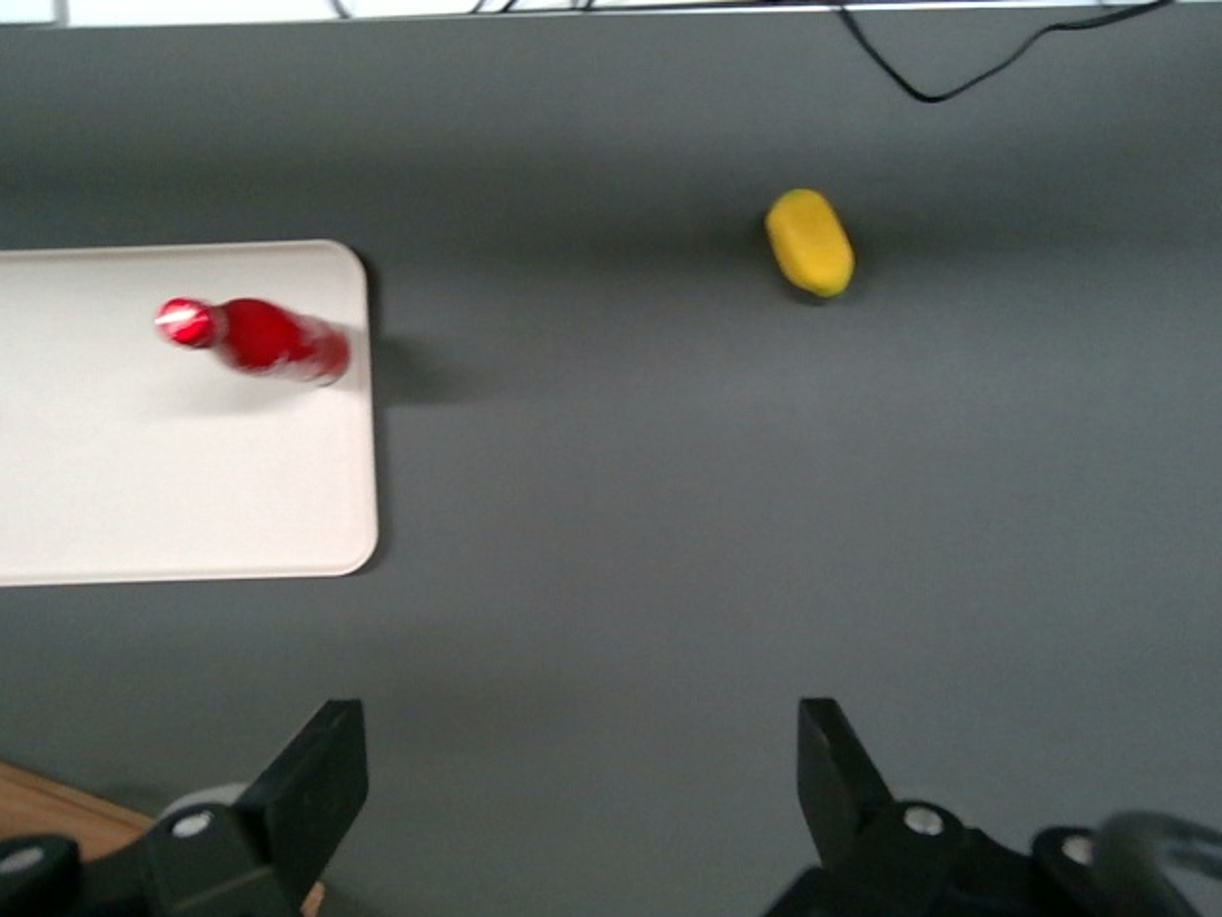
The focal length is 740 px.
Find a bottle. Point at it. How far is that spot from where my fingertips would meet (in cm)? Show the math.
Where the fingertips would meet: at (574, 712), depth ~ 15.5 cm
Bottle: at (260, 339), depth ~ 46.0 cm
Ahead = object depth - fingertip depth = 46.0 - 15.5 = 30.5 cm
Right of the fingertips ~ -21.6 cm
Down from the fingertips ~ -12.9 cm
Total distance = sqrt(ahead**2 + right**2 + down**2) = sqrt(30.5**2 + (-21.6)**2 + (-12.9)**2) = 39.5 cm
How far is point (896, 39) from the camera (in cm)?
58.3
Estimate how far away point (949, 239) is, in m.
0.59
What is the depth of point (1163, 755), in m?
0.61
